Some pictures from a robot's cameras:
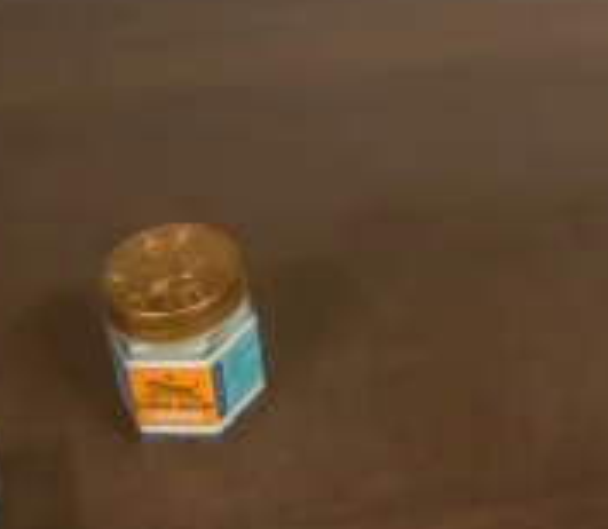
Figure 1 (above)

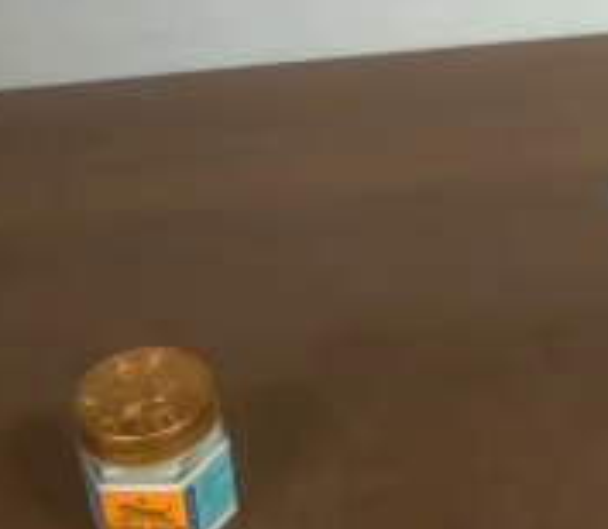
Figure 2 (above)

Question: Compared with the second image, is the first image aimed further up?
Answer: no

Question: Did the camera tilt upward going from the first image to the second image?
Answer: yes

